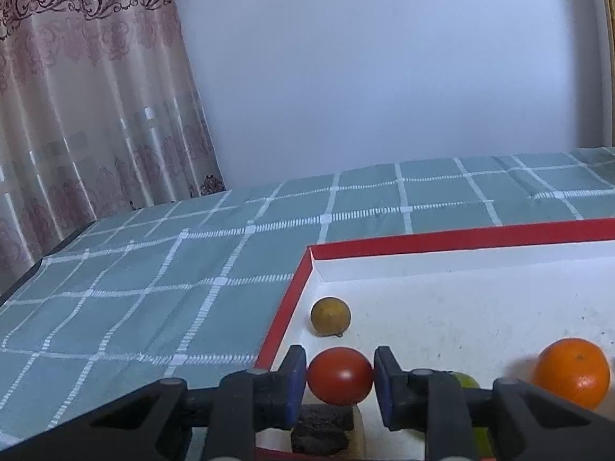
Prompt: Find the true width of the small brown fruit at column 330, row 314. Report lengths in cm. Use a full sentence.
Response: Measured across, the small brown fruit at column 330, row 314 comes to 2.7 centimetres.

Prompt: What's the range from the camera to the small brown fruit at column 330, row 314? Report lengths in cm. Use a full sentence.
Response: From the lens, the small brown fruit at column 330, row 314 is about 25.7 centimetres away.

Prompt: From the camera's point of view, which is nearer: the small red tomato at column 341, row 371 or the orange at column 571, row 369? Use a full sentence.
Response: Depth-wise, of the small red tomato at column 341, row 371 and the orange at column 571, row 369, the nearer is the small red tomato.

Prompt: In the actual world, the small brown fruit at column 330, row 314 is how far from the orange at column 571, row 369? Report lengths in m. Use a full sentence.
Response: The small brown fruit at column 330, row 314 and the orange at column 571, row 369 sit about 0.152 metres from each other.

